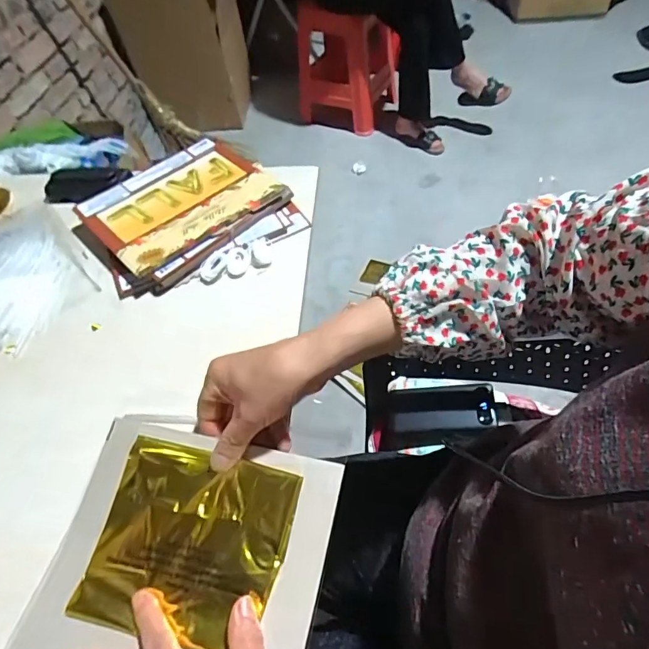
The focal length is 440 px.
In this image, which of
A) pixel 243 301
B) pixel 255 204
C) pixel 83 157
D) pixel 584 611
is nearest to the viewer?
pixel 584 611

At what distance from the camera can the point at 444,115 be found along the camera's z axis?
195.6 centimetres

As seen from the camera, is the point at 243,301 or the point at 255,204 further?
the point at 255,204

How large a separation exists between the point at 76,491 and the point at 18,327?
0.670ft

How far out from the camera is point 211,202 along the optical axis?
0.534 meters

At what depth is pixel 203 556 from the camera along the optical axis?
32.5 centimetres

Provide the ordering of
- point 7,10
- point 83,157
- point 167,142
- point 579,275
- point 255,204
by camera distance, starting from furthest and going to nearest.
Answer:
point 167,142 → point 7,10 → point 83,157 → point 255,204 → point 579,275

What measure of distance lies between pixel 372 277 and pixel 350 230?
0.198 meters

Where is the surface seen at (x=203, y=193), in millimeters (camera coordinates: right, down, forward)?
(-142, -157, 547)

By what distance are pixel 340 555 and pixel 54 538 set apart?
12.60 inches

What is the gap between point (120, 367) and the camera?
44.6 cm

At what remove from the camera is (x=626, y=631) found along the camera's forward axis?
19.6cm

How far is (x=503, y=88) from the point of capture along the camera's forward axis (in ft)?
6.025

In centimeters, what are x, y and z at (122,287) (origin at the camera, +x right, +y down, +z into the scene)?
(-21.3, -4.0, 49.7)

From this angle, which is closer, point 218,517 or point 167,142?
point 218,517

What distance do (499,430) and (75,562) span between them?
0.423 meters

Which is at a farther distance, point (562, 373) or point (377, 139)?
point (377, 139)

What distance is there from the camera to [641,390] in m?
0.221

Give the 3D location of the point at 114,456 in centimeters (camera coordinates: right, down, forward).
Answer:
(-16.5, 10.5, 37.0)

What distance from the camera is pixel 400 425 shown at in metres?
0.657

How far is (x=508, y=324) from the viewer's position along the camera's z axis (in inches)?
13.76

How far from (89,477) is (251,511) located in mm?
139

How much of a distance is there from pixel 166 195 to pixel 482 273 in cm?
39.4
